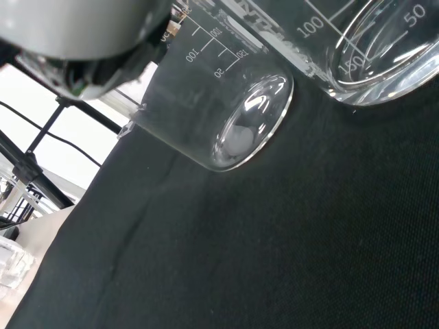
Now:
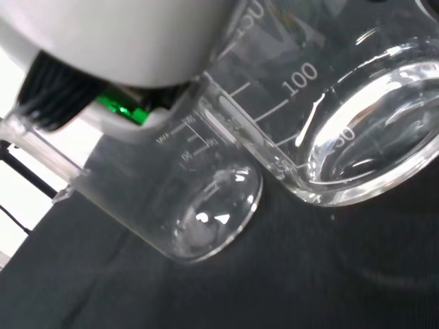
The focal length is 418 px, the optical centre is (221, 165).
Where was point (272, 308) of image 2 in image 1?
[293, 198]
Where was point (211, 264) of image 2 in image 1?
[244, 168]
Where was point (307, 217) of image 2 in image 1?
[331, 112]
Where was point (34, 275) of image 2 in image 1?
[104, 202]
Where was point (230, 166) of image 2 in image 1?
[262, 76]
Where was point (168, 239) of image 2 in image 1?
[209, 153]
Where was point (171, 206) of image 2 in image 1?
[209, 122]
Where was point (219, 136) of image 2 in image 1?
[247, 45]
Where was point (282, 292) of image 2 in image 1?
[303, 183]
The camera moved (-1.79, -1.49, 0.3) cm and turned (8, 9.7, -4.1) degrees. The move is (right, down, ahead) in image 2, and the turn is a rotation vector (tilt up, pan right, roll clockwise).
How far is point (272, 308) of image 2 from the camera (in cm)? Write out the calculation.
In image 1: (293, 198)
Lens distortion: small
With the camera's turn undone = (293, 198) rotated by (-8, -9.7, 4.1) degrees = (218, 260)
Shift in x = 218 - 272 = -54 px
Pixels from centre = 218 - 221 = -3 px
Depth = (focal length * move right - pixels from centre * move ahead) / shift = (418 * (-1.79) - (-3) * 0.3) / (-54) = (-748.22 - (-0.9)) / (-54) = -747.32 / (-54) = 13.8 cm
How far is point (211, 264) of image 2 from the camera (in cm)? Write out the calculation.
In image 1: (244, 168)
Lens distortion: small
With the camera's turn undone = (244, 168) rotated by (-8, -9.7, 4.1) degrees = (170, 226)
Shift in x = 170 - 211 = -41 px
Pixels from centre = 170 - 221 = -51 px
Depth = (focal length * move right - pixels from centre * move ahead) / shift = (418 * (-1.79) - (-51) * 0.3) / (-41) = (-748.22 - (-15.3)) / (-41) = -732.92 / (-41) = 17.9 cm
